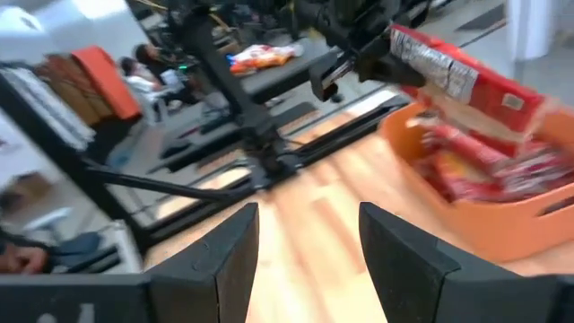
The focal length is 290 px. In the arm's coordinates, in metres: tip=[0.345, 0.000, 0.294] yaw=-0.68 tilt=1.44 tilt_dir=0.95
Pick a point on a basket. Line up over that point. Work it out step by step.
Basket: pixel (538, 223)
Spot straight below the gripper: below the image
Error right in the image ≈ 0.184 m
Error up in the image ≈ 0.149 m
Image right, in the arm's axes = (cos(yaw), sin(yaw)) = (cos(-0.68), sin(-0.68)) = (0.778, -0.629)
Image up, in the arm's axes = (-sin(yaw), cos(yaw)) = (0.629, 0.778)
Move = error right · image right + error up · image up = 0.184 · (0.778, -0.629) + 0.149 · (0.629, 0.778) = (0.237, 0.000) m
New position = tip + move = (0.345, 0.000) + (0.237, 0.000) = (0.582, 0.000) m
Length of the move = √(0.237² + 0.000²) = 0.237 m
Lined up to begin with (within 0.02 m)? 0.237 ≥ 0.02, so no
